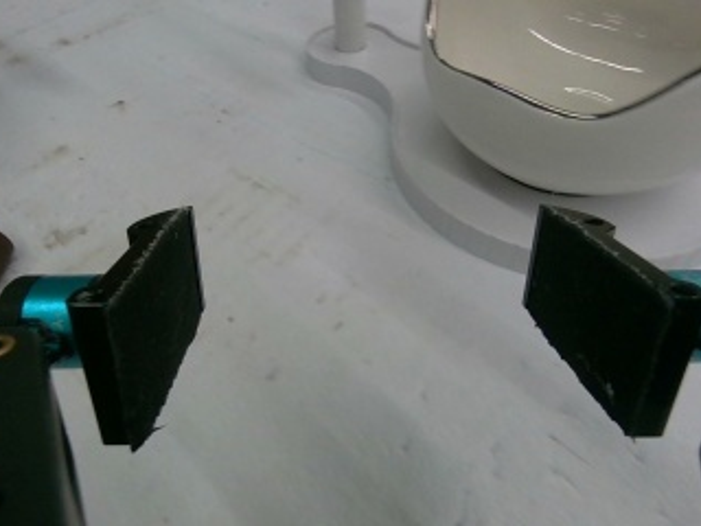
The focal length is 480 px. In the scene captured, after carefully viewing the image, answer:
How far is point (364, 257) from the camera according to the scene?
21.2 cm

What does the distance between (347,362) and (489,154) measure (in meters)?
0.10

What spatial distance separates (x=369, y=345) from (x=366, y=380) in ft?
0.05

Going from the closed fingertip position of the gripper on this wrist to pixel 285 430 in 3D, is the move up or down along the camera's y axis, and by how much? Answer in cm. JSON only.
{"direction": "down", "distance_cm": 5.2}

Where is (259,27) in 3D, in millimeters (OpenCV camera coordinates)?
(-69, -179, 357)

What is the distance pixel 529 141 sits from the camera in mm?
170

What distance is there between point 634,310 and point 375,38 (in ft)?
0.91

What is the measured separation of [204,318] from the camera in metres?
0.20

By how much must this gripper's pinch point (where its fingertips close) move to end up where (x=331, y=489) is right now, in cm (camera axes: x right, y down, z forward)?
(-0.9, 6.7, 4.0)

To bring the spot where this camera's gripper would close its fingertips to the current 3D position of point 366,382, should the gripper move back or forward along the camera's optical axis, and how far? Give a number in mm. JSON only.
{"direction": "forward", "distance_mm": 63}

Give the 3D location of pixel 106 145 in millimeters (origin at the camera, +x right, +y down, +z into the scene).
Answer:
(-145, -70, 274)

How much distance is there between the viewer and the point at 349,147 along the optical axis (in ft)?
0.85

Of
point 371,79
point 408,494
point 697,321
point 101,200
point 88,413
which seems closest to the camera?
point 697,321

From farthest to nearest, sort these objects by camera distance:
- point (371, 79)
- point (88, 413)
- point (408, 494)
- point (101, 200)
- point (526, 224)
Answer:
point (371, 79)
point (101, 200)
point (526, 224)
point (88, 413)
point (408, 494)

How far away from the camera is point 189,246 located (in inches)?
4.11

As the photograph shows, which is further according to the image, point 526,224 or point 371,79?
point 371,79

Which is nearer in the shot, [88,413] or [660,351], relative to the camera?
[660,351]

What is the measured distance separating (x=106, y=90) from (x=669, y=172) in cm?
32.3

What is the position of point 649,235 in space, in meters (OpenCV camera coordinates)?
(0.120, -0.011, 0.197)

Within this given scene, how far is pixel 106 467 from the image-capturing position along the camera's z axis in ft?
0.52

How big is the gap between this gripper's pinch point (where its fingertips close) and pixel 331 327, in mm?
80

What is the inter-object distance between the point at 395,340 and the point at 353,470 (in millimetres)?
51

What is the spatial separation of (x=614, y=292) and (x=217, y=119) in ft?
0.83

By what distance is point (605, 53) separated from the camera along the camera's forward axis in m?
0.23

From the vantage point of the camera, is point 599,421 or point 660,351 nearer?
point 660,351

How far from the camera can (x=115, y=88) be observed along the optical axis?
314mm

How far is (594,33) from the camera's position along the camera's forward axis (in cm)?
22.6
